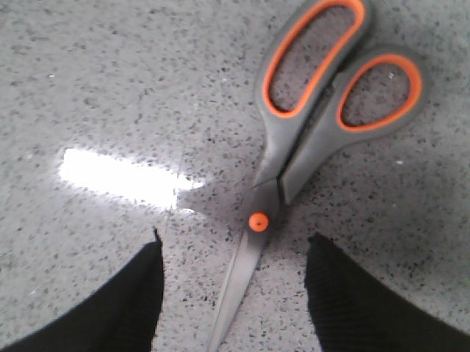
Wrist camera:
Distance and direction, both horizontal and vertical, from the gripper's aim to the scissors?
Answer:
right: 2.6 cm, up: 0.7 cm
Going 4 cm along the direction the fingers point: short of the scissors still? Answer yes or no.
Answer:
yes
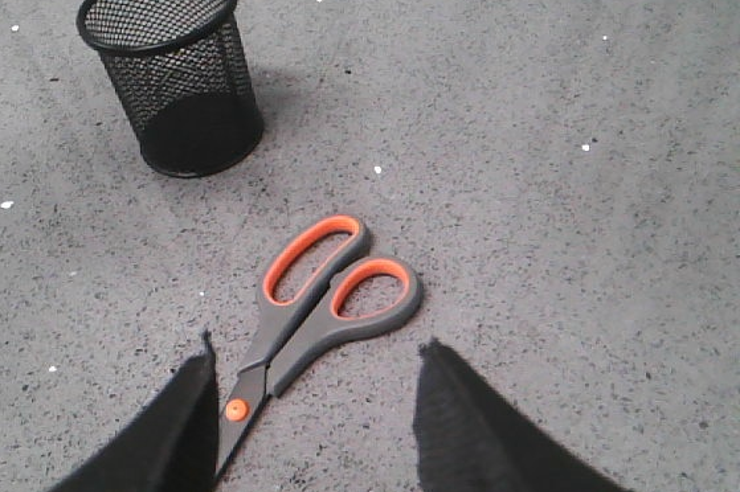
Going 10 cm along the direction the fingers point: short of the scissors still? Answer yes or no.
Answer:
yes
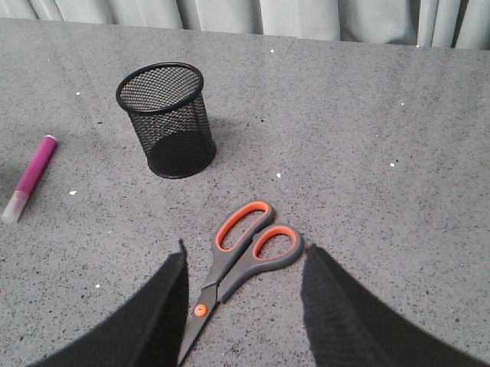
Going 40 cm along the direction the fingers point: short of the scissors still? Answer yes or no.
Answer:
no
